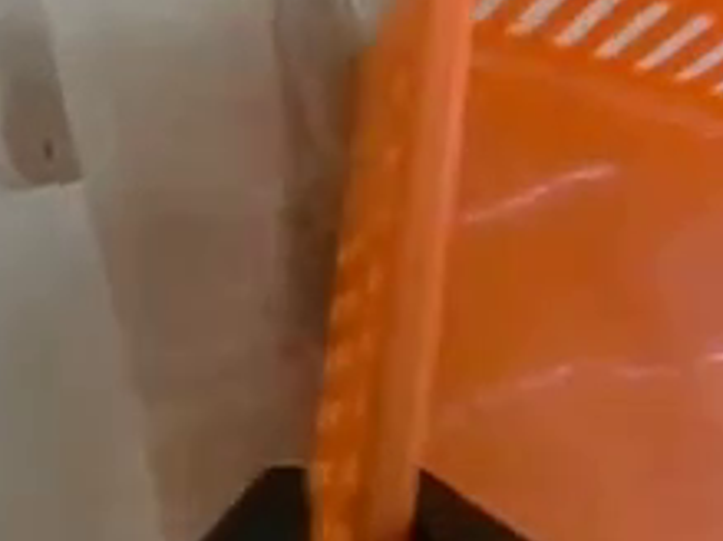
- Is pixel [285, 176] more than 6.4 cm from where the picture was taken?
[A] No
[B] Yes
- B
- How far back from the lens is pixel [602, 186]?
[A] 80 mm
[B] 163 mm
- B
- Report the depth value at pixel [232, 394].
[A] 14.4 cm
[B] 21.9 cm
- A
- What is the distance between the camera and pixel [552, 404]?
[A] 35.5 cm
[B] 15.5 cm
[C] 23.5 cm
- B
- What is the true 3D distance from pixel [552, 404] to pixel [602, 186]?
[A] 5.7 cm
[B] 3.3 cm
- B
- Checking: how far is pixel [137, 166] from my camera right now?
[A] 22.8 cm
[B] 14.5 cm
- B
